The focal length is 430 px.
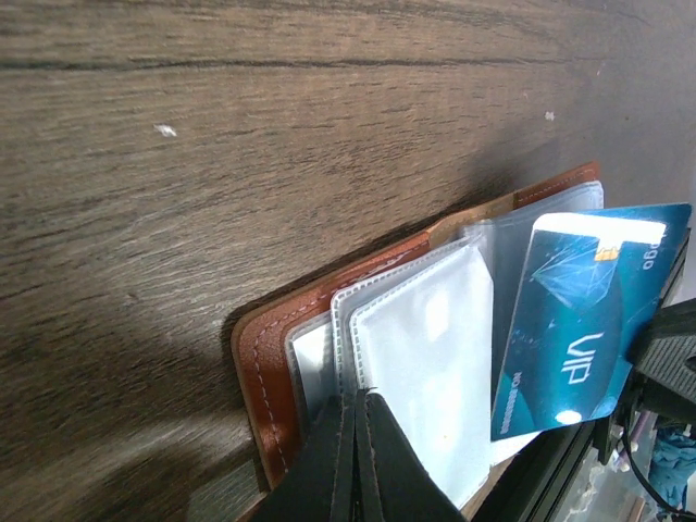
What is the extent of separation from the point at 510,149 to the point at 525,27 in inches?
1.55

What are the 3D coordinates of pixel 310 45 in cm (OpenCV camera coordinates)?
(-0.8, -4.1, 7.9)

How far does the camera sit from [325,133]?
0.085m

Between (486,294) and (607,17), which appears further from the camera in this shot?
(607,17)

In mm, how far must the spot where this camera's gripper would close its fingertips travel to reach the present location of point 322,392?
11

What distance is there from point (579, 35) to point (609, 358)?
13.1 centimetres

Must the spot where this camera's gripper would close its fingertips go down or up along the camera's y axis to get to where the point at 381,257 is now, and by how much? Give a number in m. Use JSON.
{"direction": "up", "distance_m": 0.036}

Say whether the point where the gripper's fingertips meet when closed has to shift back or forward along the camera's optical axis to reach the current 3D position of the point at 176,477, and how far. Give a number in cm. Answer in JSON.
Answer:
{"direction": "back", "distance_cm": 2.1}

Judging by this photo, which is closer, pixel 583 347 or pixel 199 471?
pixel 199 471

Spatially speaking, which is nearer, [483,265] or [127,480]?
[127,480]

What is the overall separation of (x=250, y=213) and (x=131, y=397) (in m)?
0.035

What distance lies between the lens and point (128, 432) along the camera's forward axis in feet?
0.218

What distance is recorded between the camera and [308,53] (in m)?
0.079

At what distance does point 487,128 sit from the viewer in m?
0.132

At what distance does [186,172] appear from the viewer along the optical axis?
66 mm

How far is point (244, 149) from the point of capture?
73 mm

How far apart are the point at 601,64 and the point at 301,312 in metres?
0.205

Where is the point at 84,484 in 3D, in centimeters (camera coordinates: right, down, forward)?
(-4.0, 3.3, 6.3)

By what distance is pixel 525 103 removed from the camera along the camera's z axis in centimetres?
14.9

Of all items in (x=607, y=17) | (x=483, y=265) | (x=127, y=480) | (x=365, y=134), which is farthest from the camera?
(x=607, y=17)

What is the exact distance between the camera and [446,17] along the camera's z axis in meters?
0.108

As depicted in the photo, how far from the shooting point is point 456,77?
0.378ft

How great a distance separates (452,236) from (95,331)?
87 millimetres

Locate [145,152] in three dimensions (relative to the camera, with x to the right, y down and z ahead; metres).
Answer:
(-0.030, -0.016, 0.061)

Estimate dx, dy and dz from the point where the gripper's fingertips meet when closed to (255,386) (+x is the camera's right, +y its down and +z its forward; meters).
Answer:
(-0.019, -0.012, -0.016)

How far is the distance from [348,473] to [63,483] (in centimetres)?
4.1

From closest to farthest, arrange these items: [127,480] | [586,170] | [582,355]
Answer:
1. [127,480]
2. [582,355]
3. [586,170]
